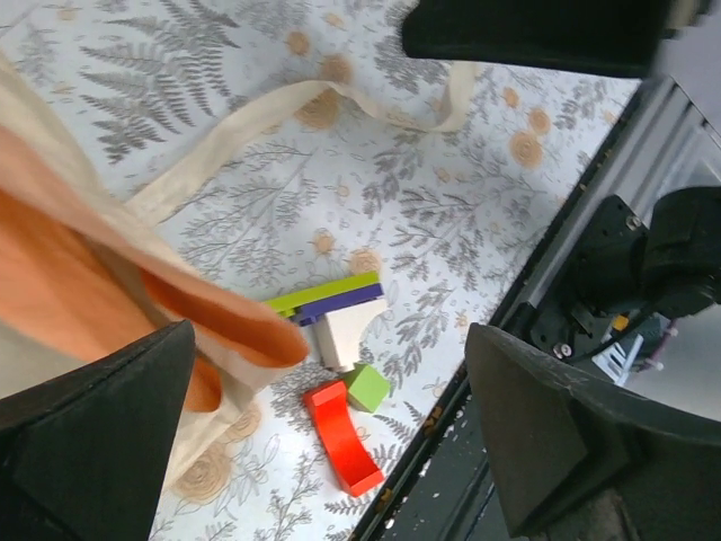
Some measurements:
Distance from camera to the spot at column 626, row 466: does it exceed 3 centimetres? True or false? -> True.
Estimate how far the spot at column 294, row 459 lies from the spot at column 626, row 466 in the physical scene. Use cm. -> 29.7 centimetres.
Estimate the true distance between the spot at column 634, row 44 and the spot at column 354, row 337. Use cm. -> 23.9 centimetres.
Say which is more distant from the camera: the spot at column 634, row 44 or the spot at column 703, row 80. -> The spot at column 703, row 80.
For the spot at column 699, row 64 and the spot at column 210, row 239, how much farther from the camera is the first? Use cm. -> 24.2 centimetres.
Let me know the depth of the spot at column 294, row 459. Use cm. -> 33.4 centimetres.
